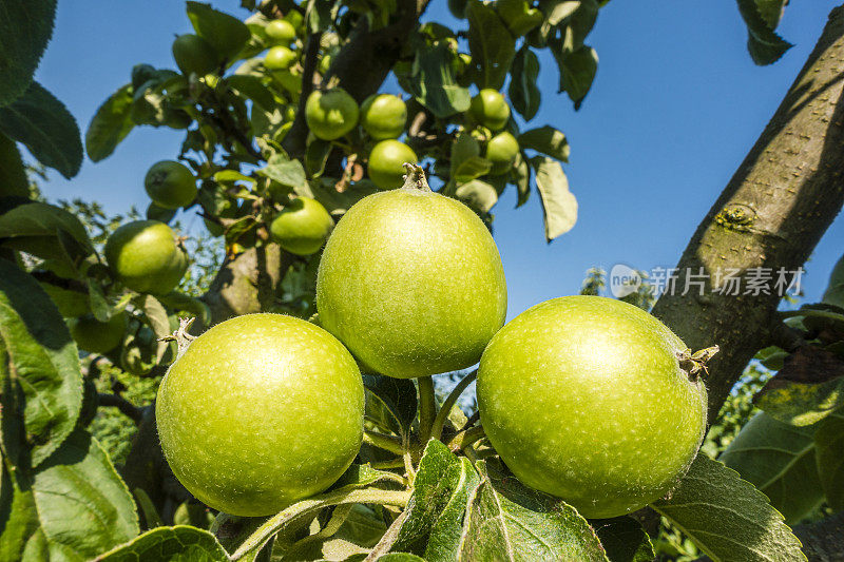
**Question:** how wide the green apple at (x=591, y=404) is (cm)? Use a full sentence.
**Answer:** In reality, the green apple at (x=591, y=404) is 4.7 cm wide.

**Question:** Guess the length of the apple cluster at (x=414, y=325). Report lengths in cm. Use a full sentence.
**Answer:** In real life, the apple cluster at (x=414, y=325) is about 11.0 cm long.

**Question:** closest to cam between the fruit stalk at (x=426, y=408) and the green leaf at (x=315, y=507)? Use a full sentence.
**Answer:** Of the fruit stalk at (x=426, y=408) and the green leaf at (x=315, y=507), the shallower in depth is the green leaf.

